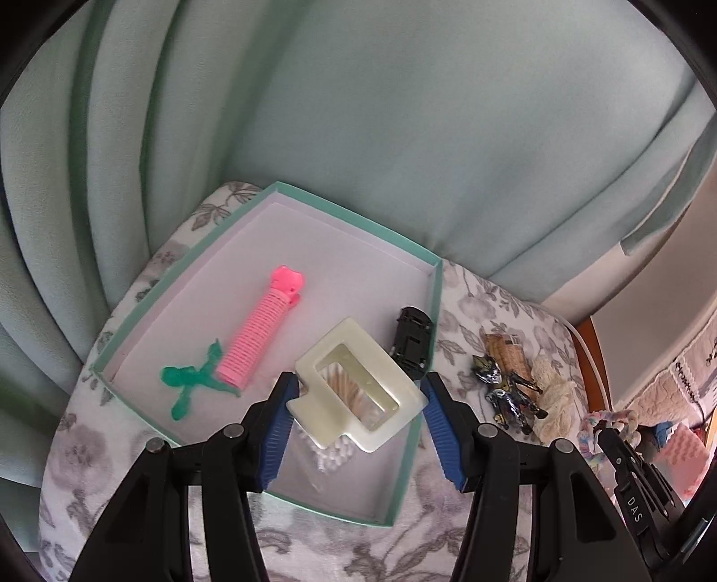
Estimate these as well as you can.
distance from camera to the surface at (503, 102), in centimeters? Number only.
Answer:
19.0
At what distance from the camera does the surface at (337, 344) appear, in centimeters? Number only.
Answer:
11.3
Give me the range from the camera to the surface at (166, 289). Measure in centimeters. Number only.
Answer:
18.8
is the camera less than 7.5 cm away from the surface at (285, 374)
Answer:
nope
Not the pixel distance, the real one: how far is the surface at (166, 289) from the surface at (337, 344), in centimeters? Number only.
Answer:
17.0
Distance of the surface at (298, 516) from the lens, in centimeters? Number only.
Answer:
14.4
